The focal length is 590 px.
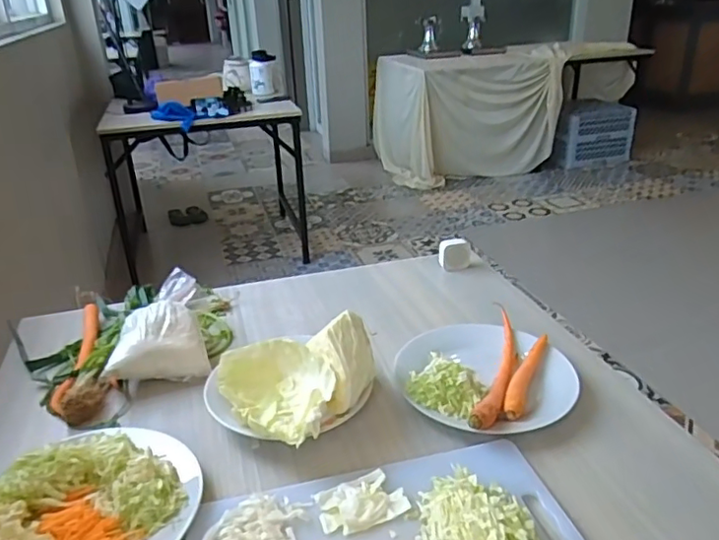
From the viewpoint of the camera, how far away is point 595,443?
2.189ft

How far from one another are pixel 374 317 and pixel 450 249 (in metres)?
0.23

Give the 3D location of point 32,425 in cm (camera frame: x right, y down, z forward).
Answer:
(-40.4, 19.2, 73.1)

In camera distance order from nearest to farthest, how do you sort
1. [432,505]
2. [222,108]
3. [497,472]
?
[432,505] → [497,472] → [222,108]

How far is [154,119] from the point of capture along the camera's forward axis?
2.45m

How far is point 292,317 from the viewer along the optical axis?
932 millimetres

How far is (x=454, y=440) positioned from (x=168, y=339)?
38.9 centimetres

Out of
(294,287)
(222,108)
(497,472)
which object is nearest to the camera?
(497,472)

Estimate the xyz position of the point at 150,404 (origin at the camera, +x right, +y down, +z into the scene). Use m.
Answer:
(-0.267, 0.171, 0.753)

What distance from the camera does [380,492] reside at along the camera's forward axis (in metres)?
0.58

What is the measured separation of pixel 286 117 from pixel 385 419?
2.03 m

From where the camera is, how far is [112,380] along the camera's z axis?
30.08 inches

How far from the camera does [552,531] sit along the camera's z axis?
1.823ft

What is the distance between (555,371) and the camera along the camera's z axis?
2.482 feet

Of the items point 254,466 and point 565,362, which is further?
point 565,362

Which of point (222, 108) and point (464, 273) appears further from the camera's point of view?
point (222, 108)

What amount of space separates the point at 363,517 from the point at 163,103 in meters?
2.18

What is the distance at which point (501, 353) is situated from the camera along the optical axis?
2.605 feet

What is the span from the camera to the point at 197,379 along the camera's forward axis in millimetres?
788

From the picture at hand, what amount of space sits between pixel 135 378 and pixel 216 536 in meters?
0.29

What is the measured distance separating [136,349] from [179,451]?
6.76 inches

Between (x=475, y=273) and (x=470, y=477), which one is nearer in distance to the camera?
(x=470, y=477)

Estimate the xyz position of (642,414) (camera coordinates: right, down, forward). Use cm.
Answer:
(34.0, 17.3, 71.0)
